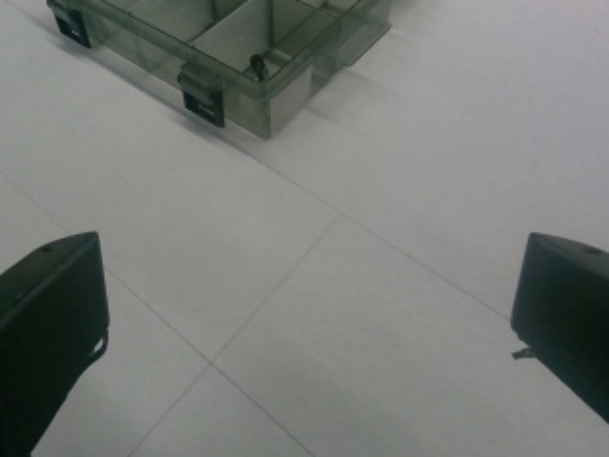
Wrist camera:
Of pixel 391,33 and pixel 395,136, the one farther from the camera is pixel 391,33.
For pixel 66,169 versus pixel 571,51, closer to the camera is pixel 66,169.
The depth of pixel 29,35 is 27.0 centimeters.
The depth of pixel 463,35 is 27.8 centimeters.
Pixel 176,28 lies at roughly 25.1 centimeters from the camera.
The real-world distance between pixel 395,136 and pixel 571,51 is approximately 13.5 centimeters.
